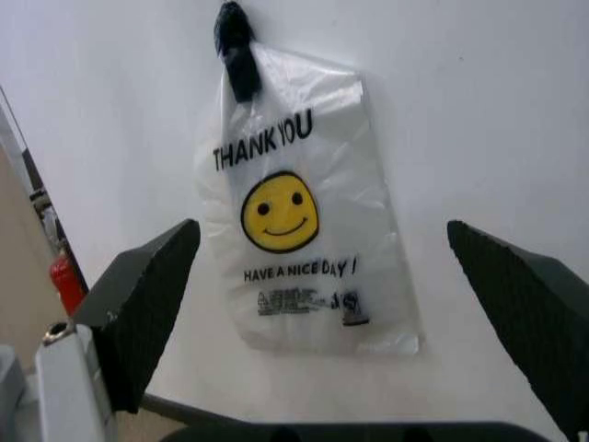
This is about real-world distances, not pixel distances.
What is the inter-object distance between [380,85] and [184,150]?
0.336 m

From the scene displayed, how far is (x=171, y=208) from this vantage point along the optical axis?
1.889 feet

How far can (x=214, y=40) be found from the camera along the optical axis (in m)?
0.410

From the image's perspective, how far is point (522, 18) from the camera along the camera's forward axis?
0.853 ft

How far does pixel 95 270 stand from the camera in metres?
0.833

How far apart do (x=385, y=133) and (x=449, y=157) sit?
0.232ft

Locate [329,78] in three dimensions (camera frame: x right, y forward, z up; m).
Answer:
(0.042, 0.343, 0.125)

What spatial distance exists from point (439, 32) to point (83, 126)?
2.304 ft

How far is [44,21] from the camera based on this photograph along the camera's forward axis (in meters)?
0.602

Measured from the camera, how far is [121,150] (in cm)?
60.4

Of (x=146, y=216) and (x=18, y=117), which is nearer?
(x=146, y=216)

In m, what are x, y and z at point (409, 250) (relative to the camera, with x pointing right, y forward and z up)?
(0.146, 0.370, -0.026)

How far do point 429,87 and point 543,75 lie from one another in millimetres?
94

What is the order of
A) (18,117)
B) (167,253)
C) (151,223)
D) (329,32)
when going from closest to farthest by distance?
1. (167,253)
2. (329,32)
3. (151,223)
4. (18,117)

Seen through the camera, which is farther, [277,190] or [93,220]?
[93,220]

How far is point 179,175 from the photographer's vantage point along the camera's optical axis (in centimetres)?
53.7

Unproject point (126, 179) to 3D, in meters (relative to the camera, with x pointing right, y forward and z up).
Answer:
(-0.348, 0.624, 0.070)

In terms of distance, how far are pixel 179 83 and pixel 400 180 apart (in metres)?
0.354

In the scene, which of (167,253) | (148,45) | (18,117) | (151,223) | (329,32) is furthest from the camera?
(18,117)

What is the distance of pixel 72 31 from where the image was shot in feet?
1.864

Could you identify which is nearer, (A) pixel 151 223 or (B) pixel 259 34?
(B) pixel 259 34

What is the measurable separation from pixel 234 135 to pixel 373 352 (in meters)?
0.307

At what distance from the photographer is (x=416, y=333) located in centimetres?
39.4
